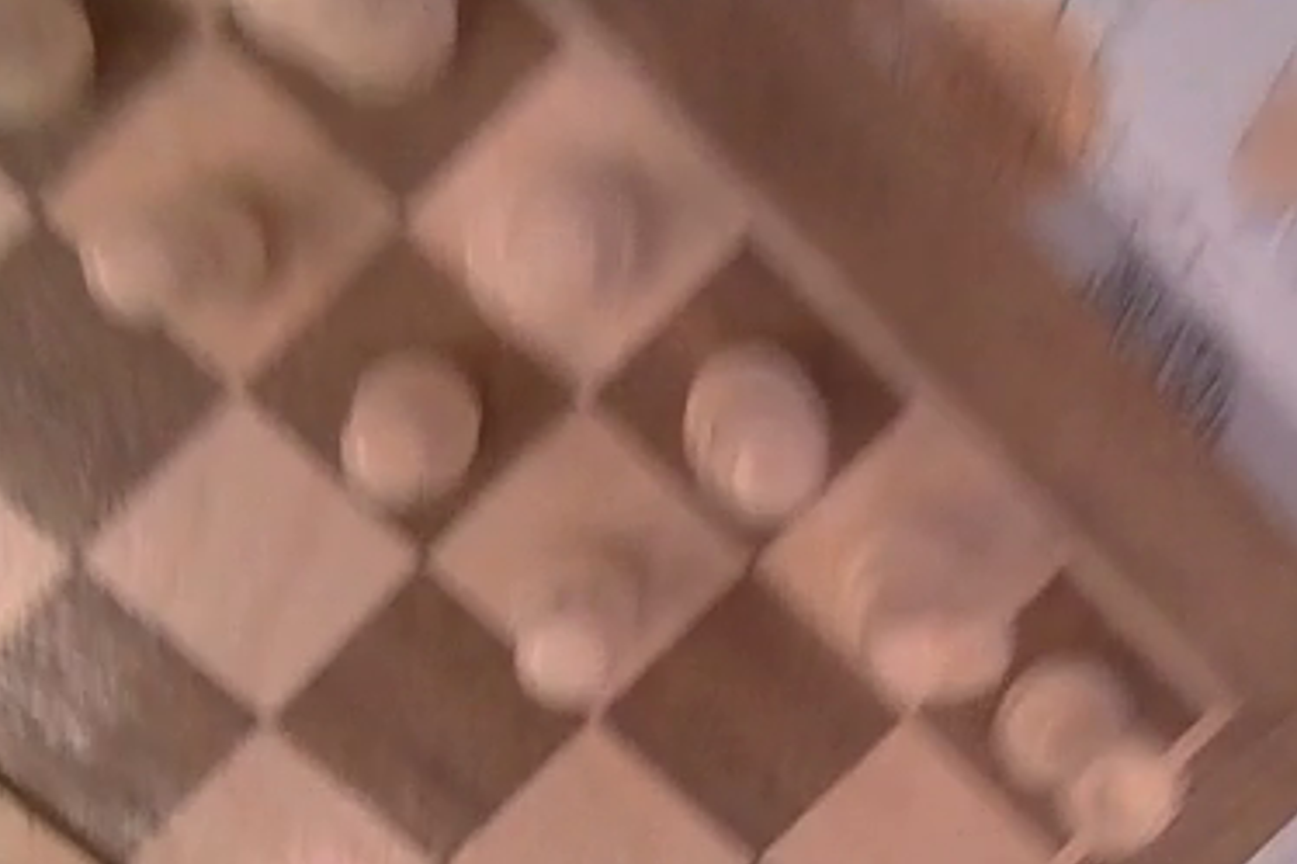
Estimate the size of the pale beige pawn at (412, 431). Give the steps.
True size ≈ 2.0 cm
Edges: (386, 509), (438, 354)
Size in the image = √((438 - 386)² + (509 - 354)²) = 163 px
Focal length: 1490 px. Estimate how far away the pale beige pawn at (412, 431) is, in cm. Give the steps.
Depth = focal length × true size / size in the image = 1490 × 2.0 / 163 = 18.3 cm
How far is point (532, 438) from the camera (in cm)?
19.0
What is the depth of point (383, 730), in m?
0.20
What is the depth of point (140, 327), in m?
0.18
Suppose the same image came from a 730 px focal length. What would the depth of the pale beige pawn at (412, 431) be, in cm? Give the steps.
Depth = focal length × true size / size in the image = 730 × 2.0 / 163 = 9.0 cm
